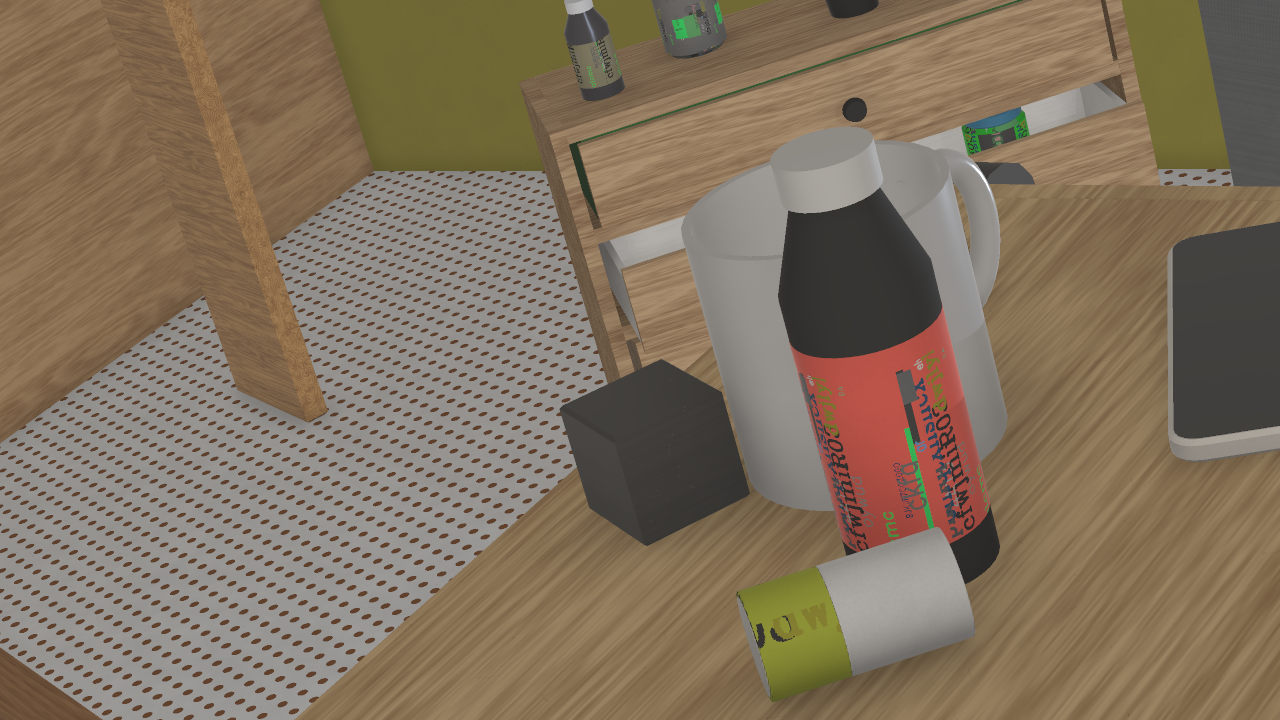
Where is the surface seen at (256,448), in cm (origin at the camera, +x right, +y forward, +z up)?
(-55.0, 432.6, -12.7)

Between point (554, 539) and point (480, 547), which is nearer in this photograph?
point (554, 539)

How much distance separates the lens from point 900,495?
87.7cm

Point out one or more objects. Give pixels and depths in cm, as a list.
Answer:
- battery (856, 613): 84.3 cm
- bottle (876, 356): 85.8 cm

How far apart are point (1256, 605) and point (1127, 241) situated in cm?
26.4

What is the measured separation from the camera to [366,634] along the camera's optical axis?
146.76 inches

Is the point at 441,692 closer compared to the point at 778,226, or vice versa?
the point at 441,692

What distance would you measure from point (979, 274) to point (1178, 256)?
0.249 feet

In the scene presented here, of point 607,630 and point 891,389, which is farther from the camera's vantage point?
point 607,630

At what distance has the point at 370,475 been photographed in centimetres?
414.3

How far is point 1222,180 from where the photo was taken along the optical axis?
14.073 ft

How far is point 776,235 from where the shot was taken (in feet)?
3.27

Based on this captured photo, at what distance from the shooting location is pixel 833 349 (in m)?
0.86

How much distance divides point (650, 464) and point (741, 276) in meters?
0.07

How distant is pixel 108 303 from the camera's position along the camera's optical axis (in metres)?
4.77

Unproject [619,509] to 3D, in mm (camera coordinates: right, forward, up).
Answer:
(-7, 971, -48)

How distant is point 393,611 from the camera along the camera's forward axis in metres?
3.76

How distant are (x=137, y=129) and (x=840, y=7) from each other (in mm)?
1752
